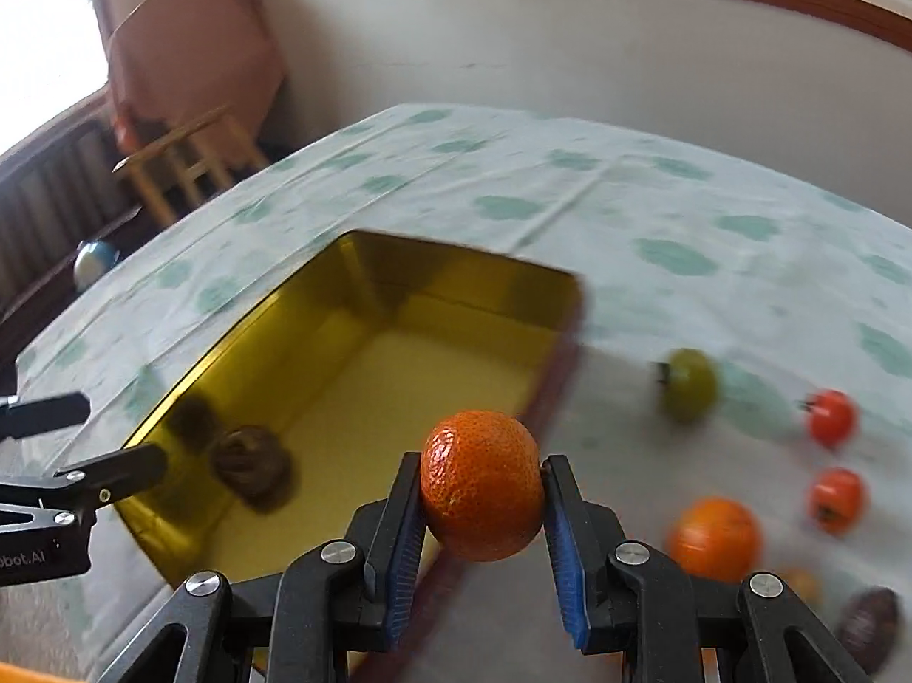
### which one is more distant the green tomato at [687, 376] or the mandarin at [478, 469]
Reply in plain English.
Between the green tomato at [687, 376] and the mandarin at [478, 469], the one lying at greater depth is the green tomato.

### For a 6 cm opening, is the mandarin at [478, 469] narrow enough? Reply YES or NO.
YES

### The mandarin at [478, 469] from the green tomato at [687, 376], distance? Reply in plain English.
The 3D distance between the mandarin at [478, 469] and the green tomato at [687, 376] comes to 0.157 m.

